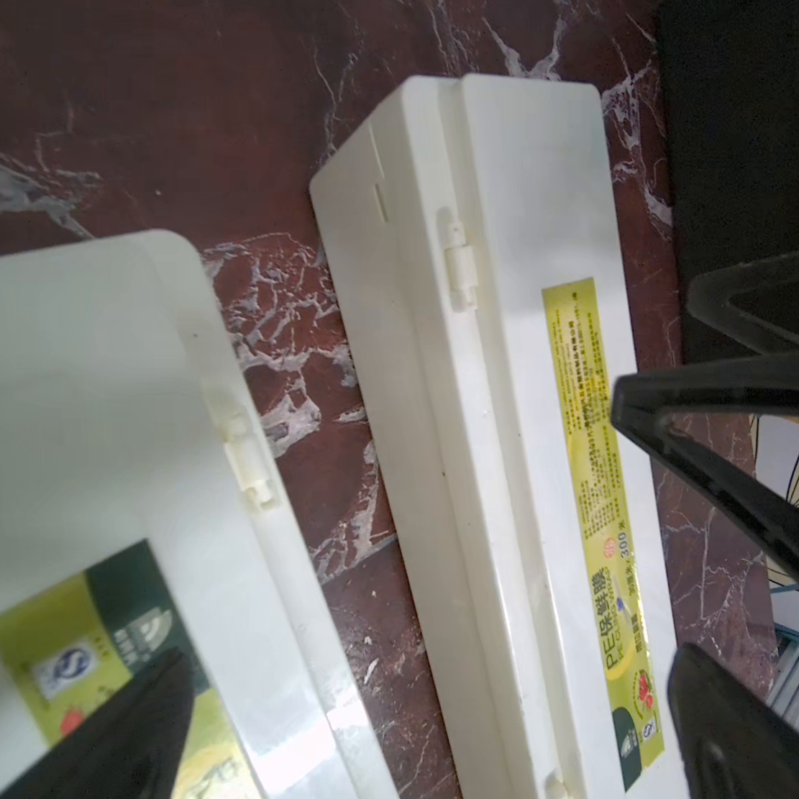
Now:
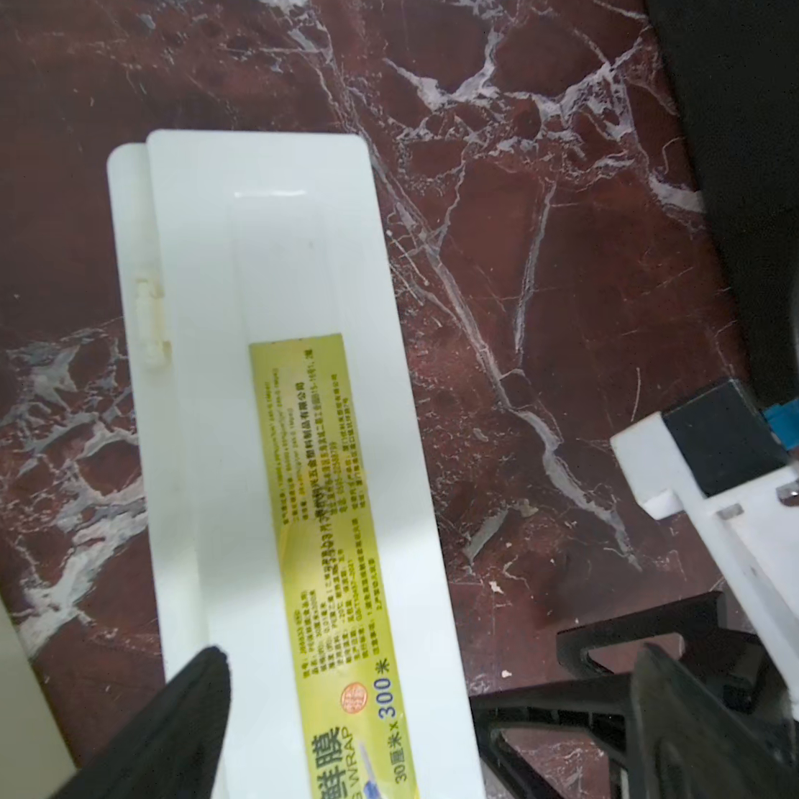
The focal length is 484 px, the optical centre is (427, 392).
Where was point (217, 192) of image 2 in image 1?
[497, 166]
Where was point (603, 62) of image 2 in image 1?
[627, 74]
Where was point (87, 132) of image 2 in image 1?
[225, 15]
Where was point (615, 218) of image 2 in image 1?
[622, 218]
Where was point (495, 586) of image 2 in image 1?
hidden
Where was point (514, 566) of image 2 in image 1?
hidden
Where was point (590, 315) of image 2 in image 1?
hidden
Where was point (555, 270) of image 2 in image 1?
hidden
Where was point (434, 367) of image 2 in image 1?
hidden
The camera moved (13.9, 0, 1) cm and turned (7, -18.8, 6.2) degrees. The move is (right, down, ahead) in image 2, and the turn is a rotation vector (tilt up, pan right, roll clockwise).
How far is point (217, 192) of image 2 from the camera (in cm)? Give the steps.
In image 1: (497, 166)
Lens distortion: small, but non-square pixels can throw off triangulation
Estimated depth ≈ 15.3 cm
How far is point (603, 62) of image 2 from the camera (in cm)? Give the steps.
In image 1: (627, 74)
Lens distortion: small, but non-square pixels can throw off triangulation
Estimated depth ≈ 35.1 cm
